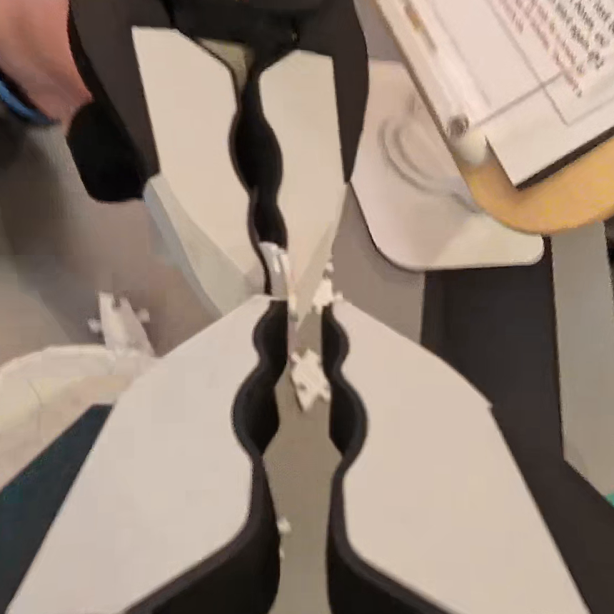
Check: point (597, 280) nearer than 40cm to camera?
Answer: No
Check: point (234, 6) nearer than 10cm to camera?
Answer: No
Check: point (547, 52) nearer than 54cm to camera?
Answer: Yes
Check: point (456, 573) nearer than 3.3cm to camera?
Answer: No
